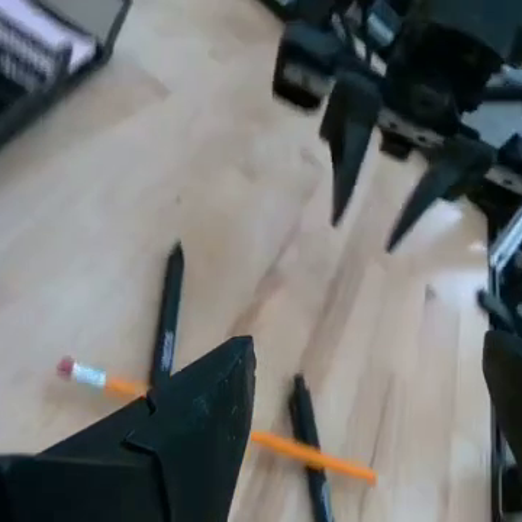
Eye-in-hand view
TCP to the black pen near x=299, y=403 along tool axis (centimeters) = 13.0
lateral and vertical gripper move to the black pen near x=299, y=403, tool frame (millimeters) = left by 25, down by 112
